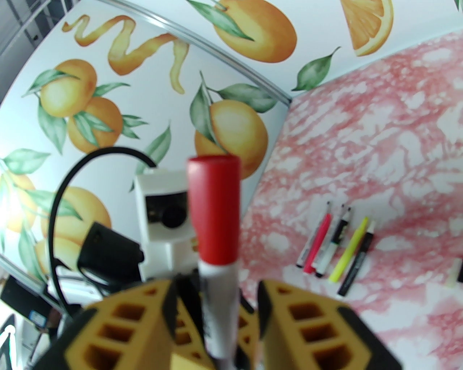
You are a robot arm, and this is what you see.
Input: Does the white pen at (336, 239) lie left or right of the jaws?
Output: right
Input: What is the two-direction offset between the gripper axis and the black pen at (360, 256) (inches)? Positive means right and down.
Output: (+8.3, +6.3)
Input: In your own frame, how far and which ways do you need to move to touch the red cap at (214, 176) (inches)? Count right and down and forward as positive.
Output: (-0.1, -2.0, +0.2)
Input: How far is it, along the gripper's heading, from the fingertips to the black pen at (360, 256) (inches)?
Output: 5.8
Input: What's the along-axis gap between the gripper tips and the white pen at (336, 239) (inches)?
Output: 8.2
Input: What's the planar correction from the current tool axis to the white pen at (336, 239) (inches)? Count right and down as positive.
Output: (+7.8, +6.9)
